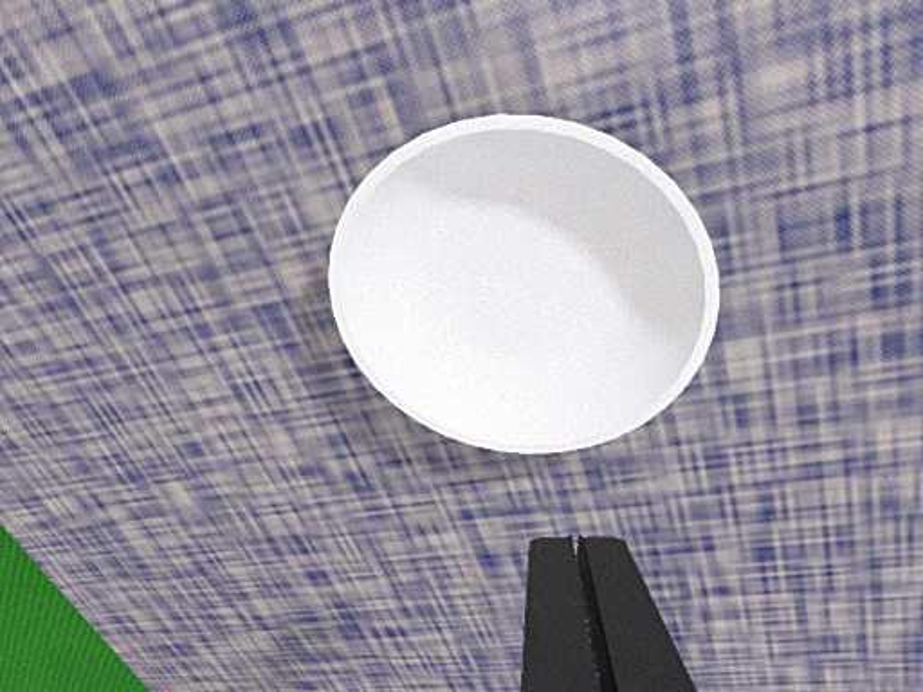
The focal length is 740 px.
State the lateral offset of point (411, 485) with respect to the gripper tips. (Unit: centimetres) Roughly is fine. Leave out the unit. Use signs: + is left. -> 3
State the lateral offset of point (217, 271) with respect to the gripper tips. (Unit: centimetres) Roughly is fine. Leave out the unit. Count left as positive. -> 9
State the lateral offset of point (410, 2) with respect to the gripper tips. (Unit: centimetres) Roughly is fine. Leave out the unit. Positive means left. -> 3
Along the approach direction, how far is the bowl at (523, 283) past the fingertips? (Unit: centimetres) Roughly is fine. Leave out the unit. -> 9
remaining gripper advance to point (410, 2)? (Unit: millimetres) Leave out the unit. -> 101
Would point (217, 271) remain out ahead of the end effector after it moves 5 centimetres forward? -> yes
